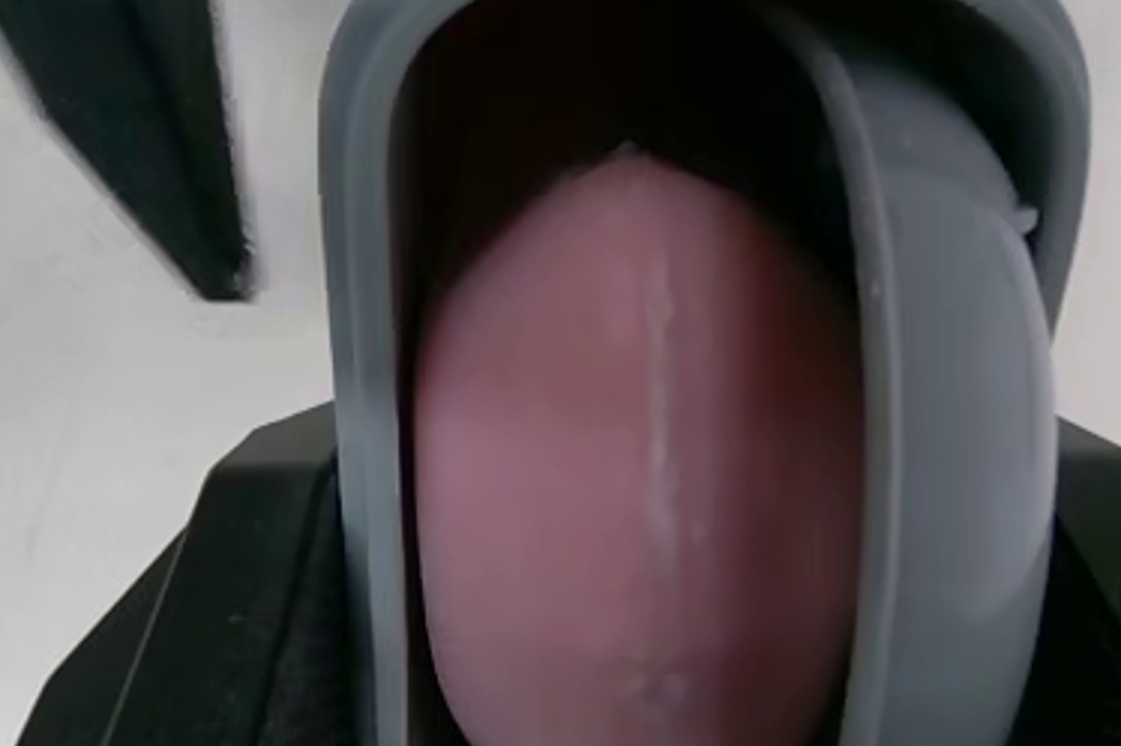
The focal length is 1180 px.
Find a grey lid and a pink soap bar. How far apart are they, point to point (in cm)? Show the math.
Grey lid: at (951, 82), depth ≈ 6.6 cm
Pink soap bar: at (636, 375), depth ≈ 5.7 cm
Offset across the image ≈ 2.4 cm
Depth offset = 6.6 − 5.7 = 0.9 cm
Straight-line distance = √(offset across the image² + depth offset²) = √(2.4² + 0.9²) = 2.6 cm
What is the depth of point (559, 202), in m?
0.062
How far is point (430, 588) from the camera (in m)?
0.065
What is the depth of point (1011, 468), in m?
0.058
